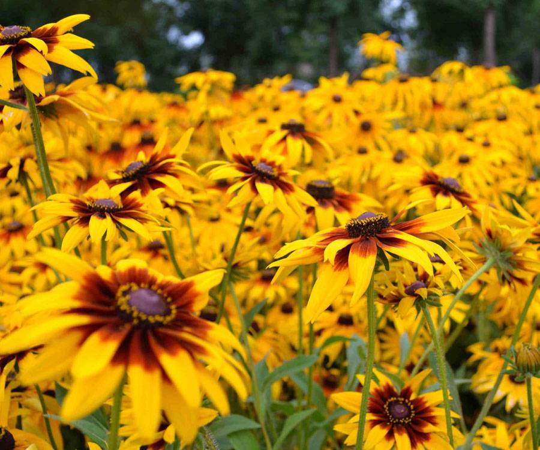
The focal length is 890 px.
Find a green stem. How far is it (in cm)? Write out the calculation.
Position in the image: (231, 261)
Opposite edges: (216, 323), (249, 201)
Size in the image = sqrt((249 - 216)**2 + (323 - 201)**2) = 126 px
Physical size ~ 7.3 cm
Depth = focal length * physical size / size in the image = 890 * 7.3 / 126 = 51.6 cm
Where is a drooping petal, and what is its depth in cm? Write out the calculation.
Position in the image: (362, 266)
Opposite edges: (353, 304), (366, 239)
Size in the image = sqrt((366 - 353)**2 + (304 - 239)**2) = 66 px
Physical size ~ 2.8 cm
Depth = focal length * physical size / size in the image = 890 * 2.8 / 66 = 37.8 cm
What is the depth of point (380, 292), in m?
0.45
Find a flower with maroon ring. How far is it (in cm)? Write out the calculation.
Position in the image: (363, 252)
Opposite edges: (275, 279), (465, 213)
Size in the image = sqrt((465 - 275)**2 + (279 - 213)**2) = 201 px
Physical size ~ 9.0 cm
Depth = focal length * physical size / size in the image = 890 * 9.0 / 201 = 39.9 cm
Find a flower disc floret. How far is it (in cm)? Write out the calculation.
Position in the image: (367, 225)
Opposite edges: (346, 229), (389, 220)
Size in the image = sqrt((389 - 346)**2 + (229 - 220)**2) = 44 px
Physical size ~ 2.0 cm
Depth = focal length * physical size / size in the image = 890 * 2.0 / 44 = 40.5 cm
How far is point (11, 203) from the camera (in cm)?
77.7
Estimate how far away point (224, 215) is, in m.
0.73
